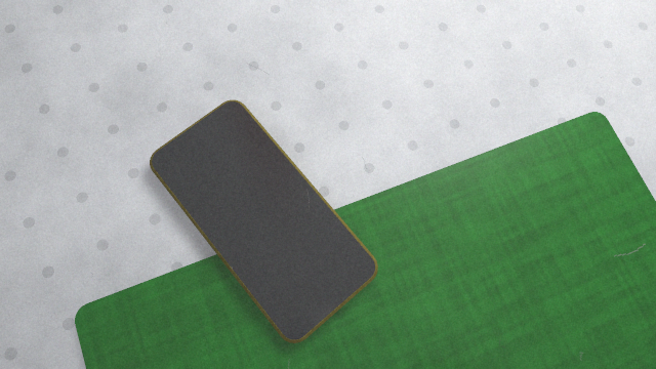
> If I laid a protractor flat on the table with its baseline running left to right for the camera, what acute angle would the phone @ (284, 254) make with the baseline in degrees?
50
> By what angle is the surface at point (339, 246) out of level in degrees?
0
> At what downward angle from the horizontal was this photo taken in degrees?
74
